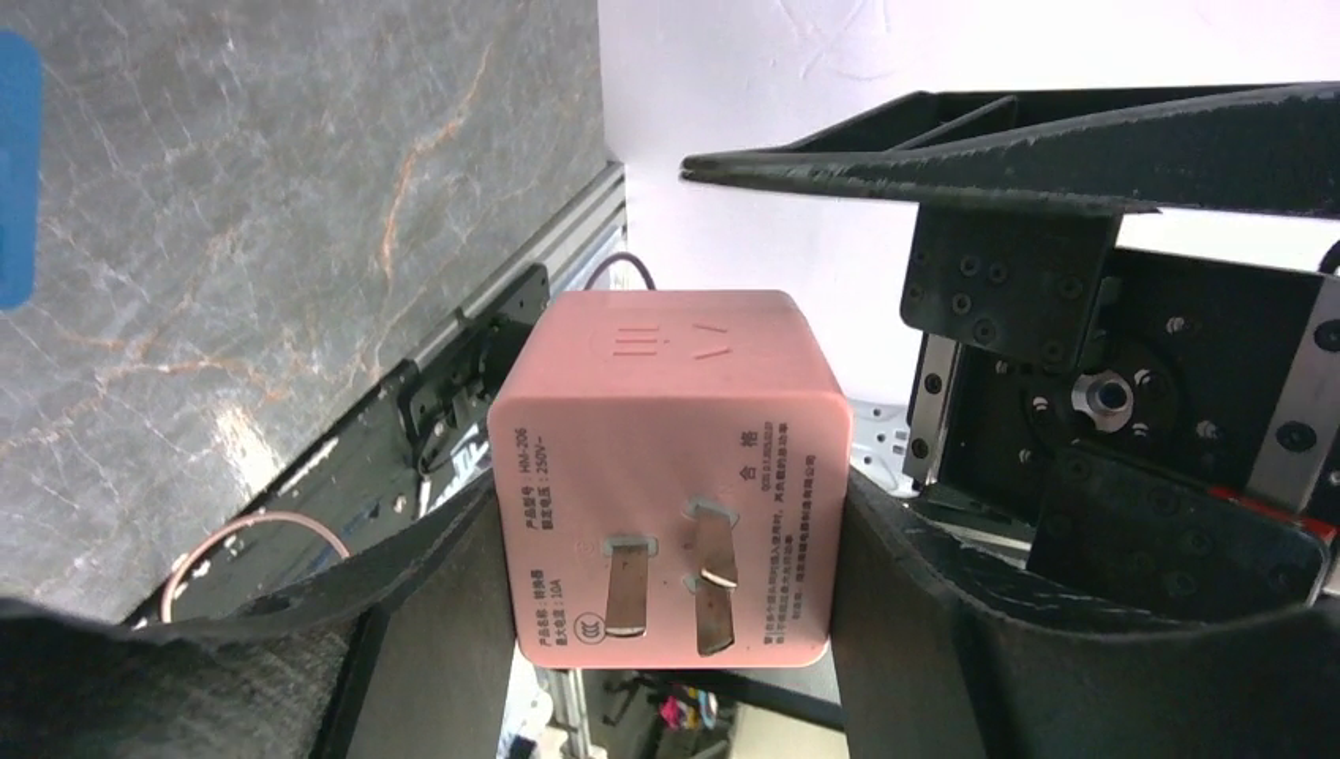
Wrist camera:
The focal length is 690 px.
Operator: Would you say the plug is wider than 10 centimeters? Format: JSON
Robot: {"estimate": false}
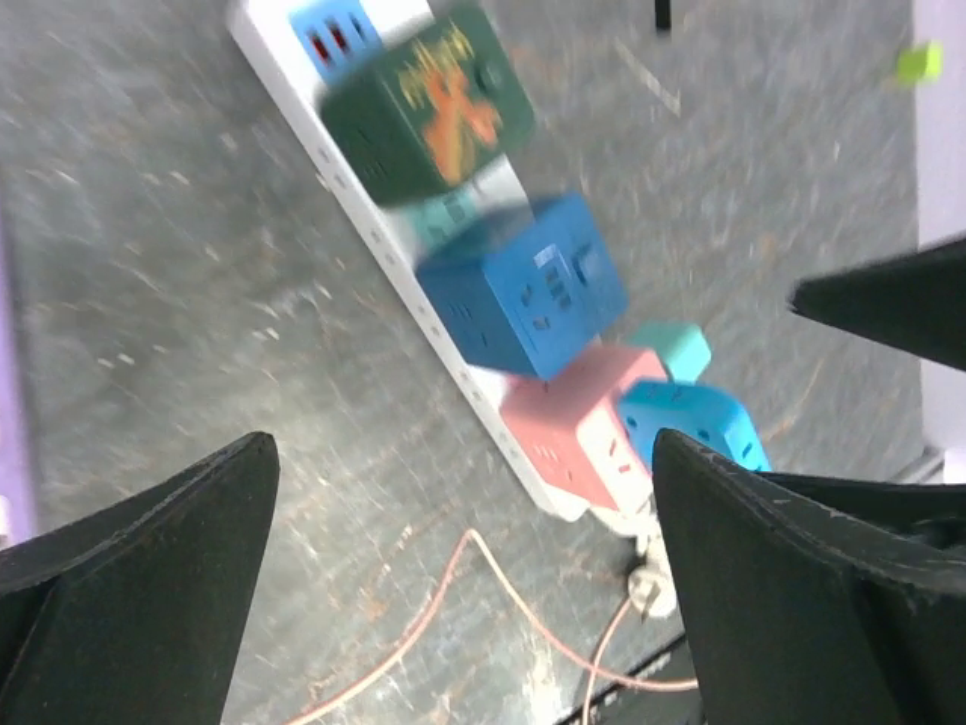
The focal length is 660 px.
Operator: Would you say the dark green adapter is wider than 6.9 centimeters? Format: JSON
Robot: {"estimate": false}
